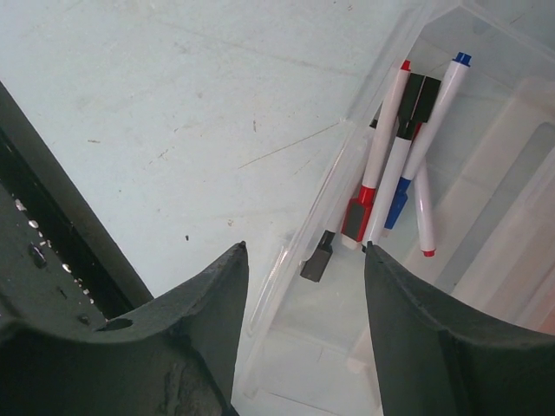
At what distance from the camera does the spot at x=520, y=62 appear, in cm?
roughly 21.4 cm
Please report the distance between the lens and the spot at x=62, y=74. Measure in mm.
roughly 219 mm
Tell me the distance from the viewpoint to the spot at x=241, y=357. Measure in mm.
roughly 273 mm
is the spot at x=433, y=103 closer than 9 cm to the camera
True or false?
false
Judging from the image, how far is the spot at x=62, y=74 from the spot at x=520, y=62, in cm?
roughly 26.9 cm
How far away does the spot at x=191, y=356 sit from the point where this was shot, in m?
roughly 0.077 m
